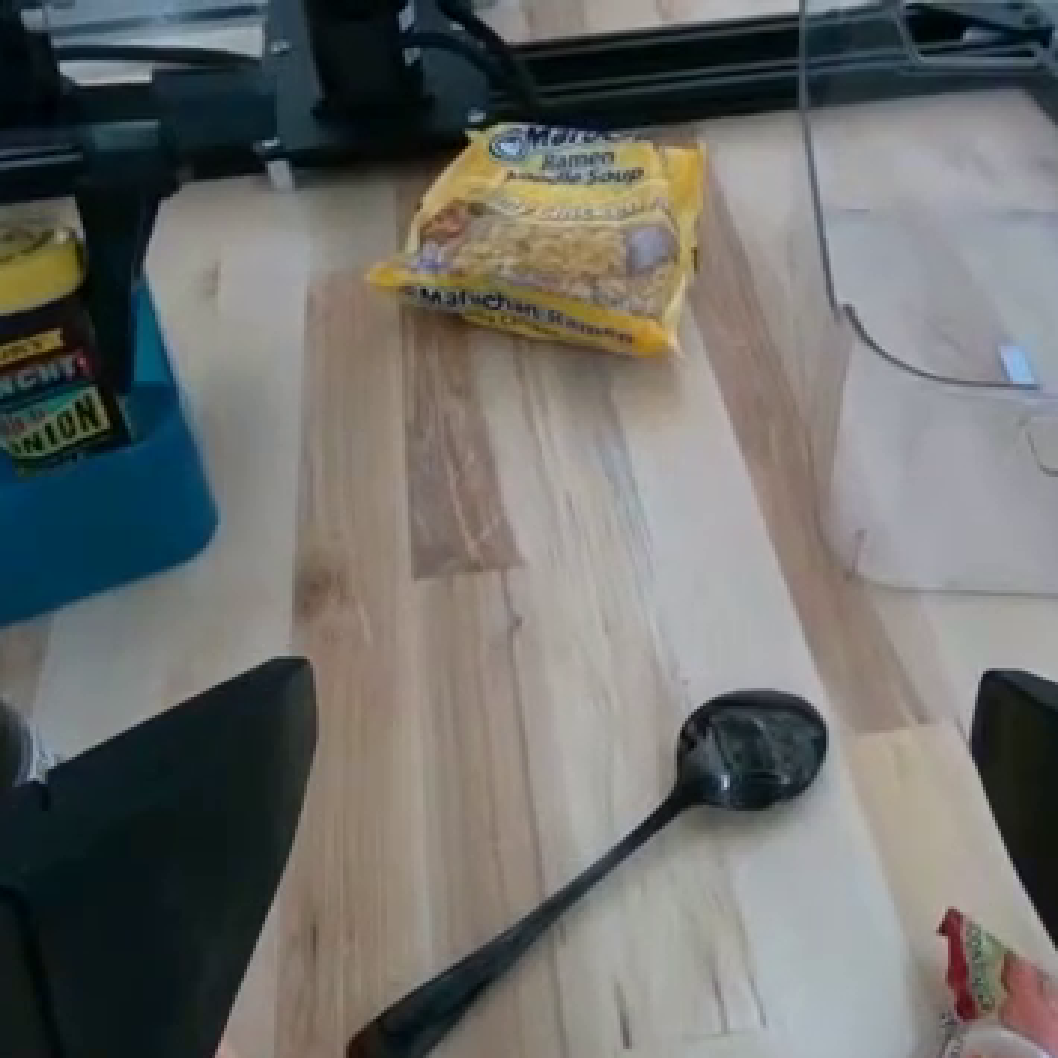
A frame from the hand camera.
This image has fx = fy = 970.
1. If the aim is to nudge the yellow noodle packet at (555,219) so it ends up further from the black spoon at (749,749), should the gripper contact the yellow noodle packet at (555,219) on its right or left side from the camera's perspective?
right
2. If this photo were rotated 90 degrees clockwise, would the yellow noodle packet at (555,219) be below or above the black spoon at (749,749)?
above
3. With a dark bar growing down from the image's top, would the yellow noodle packet at (555,219) stay uncovered longer than the black spoon at (749,749)?
no
4. If a gradient fades the image to black at its top edge, which of the black spoon at (749,749) or the yellow noodle packet at (555,219) would be dimmed more?
the yellow noodle packet
